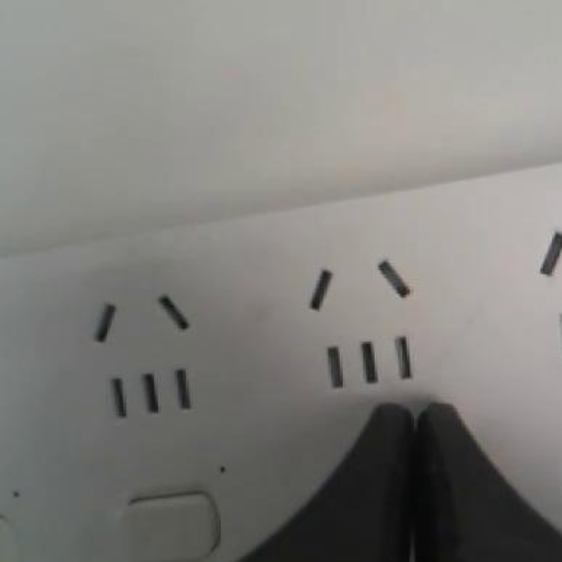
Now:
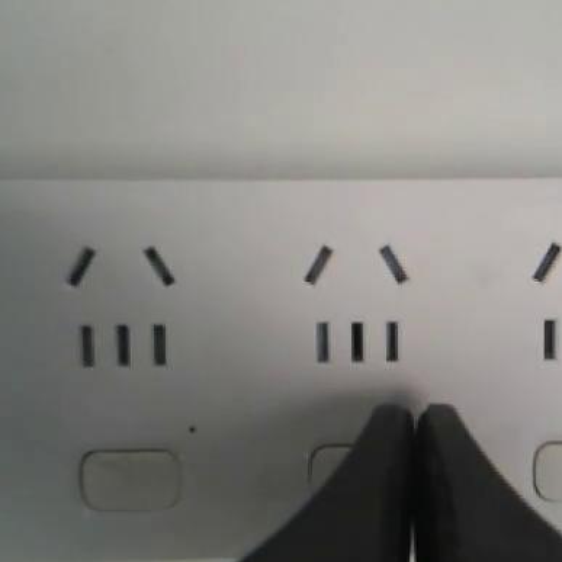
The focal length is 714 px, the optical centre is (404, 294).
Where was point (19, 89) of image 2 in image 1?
out of view
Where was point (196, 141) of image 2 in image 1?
[33, 213]
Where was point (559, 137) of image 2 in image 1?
[385, 165]
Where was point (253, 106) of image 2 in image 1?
[81, 173]
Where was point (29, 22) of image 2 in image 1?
out of view
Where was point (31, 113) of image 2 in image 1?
out of view
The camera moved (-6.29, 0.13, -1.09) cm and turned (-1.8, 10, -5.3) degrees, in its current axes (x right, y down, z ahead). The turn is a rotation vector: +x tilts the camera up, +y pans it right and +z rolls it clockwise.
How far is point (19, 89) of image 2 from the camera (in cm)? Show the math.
Same point in image 1: out of view, so can't triangulate
Estimated depth ≈ 15.2 cm
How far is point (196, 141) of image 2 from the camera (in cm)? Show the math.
Same point in image 1: (33, 213)
Lens distortion: small
With the camera's turn undone = (33, 213) rotated by (1.8, -10, 5.3) degrees = (-134, 135)
Parallax in x = -134 − 196 = -330 px
Pixels from centre = -134 − 404 = -538 px
Depth = (focal length × move right − pixels from centre × move ahead) / parallax = (714 × (-6.29) − (-538) × (-1.09)) / (-330) = (-4491.06 − 586.42) / (-330) = -5077.48 / (-330) = 15.4 cm
